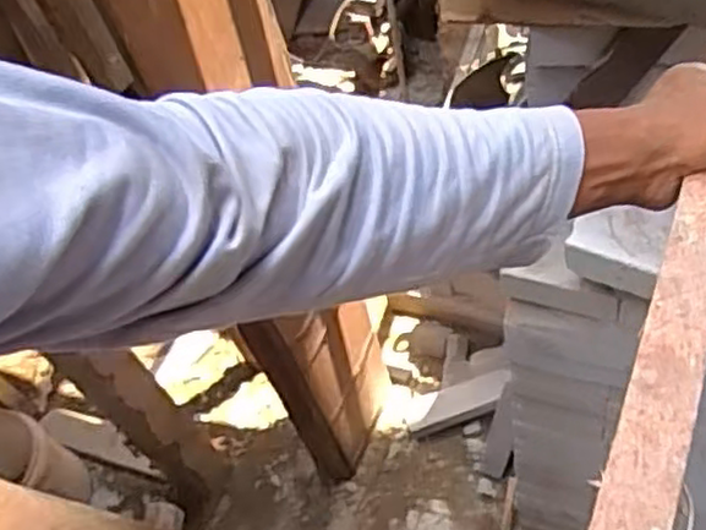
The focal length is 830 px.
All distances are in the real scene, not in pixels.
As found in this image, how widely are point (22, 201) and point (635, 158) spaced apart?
31.7 centimetres

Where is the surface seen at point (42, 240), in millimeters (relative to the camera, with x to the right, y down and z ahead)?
(-86, -8, 251)

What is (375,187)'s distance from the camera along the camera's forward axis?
0.364 metres

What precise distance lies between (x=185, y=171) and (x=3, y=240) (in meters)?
0.075

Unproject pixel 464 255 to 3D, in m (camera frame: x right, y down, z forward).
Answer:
(0.057, -0.006, 0.414)

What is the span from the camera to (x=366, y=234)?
36.9 centimetres

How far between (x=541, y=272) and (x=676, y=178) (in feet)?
2.916

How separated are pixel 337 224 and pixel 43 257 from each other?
0.134m

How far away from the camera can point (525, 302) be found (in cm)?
140.8

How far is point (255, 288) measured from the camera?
0.351 m

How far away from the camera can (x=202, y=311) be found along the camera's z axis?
1.116ft

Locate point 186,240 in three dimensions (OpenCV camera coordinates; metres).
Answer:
(-0.056, -0.009, 0.303)

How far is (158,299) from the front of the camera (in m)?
0.310

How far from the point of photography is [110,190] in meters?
0.271

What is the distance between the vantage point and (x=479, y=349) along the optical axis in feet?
9.063

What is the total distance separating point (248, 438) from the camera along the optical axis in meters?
2.793
